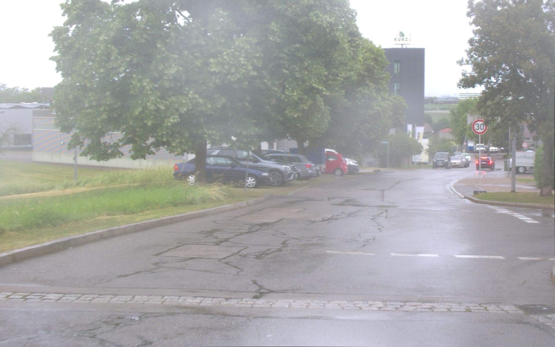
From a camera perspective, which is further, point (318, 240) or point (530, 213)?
point (530, 213)

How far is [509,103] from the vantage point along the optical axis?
1356 inches

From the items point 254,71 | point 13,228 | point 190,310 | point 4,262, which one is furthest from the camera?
point 254,71

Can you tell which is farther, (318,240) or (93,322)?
(318,240)

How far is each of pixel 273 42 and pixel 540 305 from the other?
2187 centimetres

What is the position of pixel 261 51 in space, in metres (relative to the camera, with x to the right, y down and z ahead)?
(-0.43, -3.58, 30.13)

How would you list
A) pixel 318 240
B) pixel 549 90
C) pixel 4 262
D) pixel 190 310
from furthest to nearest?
pixel 549 90, pixel 318 240, pixel 4 262, pixel 190 310

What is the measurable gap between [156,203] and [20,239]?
7893 mm

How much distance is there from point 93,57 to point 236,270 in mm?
18764

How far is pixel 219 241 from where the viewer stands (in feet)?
53.9

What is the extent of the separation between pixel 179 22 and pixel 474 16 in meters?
9.80

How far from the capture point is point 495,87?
33082 mm

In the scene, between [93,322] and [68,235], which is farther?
[68,235]

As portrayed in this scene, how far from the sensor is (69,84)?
3316 centimetres

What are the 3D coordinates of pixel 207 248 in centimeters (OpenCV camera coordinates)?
(-103, 118, 1501)

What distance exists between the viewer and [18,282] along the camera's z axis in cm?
1119

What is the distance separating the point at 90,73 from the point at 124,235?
14.3m

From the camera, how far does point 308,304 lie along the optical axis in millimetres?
10282

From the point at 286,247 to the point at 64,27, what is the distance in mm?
17355

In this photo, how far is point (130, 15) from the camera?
30.4 metres

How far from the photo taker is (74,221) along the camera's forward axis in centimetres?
1804

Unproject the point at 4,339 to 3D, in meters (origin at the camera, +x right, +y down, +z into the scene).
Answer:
(-2.18, 1.35, 7.97)

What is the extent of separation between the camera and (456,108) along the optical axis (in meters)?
38.7
